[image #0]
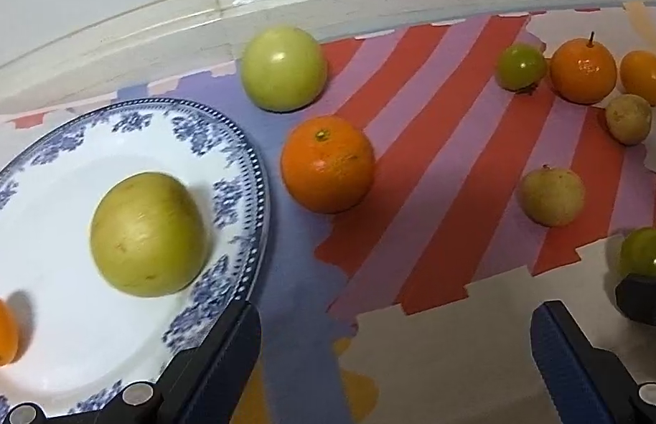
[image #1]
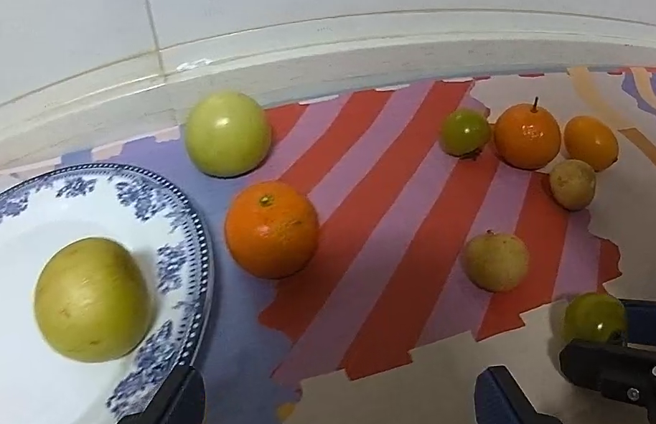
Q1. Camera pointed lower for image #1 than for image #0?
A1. no

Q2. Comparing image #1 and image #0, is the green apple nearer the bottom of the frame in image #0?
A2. no

